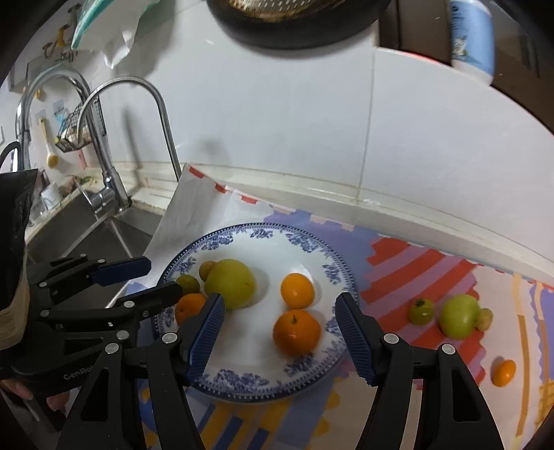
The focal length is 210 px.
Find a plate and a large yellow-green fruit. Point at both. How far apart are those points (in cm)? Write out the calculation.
Plate: pixel (247, 369), depth ~ 15.6 cm
Large yellow-green fruit: pixel (229, 278), depth ~ 18.7 cm
Difference across the image ~ 7.7 cm
Depth difference = 18.7 - 15.6 = 3.1 cm
Total distance = sqrt(difference across the image**2 + depth difference**2) = sqrt(7.7**2 + 3.1**2) = 8.3 cm
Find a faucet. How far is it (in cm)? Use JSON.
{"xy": [114, 192], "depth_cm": 36.8}
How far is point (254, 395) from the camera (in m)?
0.133
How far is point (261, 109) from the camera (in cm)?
24.5
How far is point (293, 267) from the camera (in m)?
0.242
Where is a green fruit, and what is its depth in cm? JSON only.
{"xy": [422, 311], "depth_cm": 16.9}
